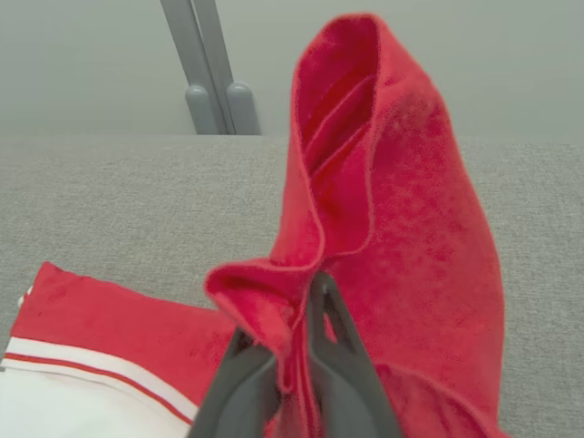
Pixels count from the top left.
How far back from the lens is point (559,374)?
9.0 inches

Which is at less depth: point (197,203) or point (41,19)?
Point (197,203)

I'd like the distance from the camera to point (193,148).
16.3 inches

